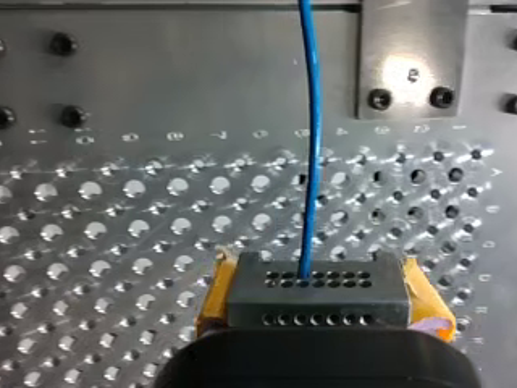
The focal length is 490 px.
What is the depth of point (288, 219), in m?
0.25
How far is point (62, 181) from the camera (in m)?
0.23
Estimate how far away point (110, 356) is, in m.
0.26
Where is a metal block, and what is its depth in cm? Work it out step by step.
Position in the image: (412, 29)
Endpoints: (361, 57), (463, 62)
Apparent size = √((463 − 361)² + (62 − 57)²) = 102 px
True size ≈ 4.9 cm
Depth = focal length × true size / apparent size = 490 × 4.9 / 102 = 23.5 cm
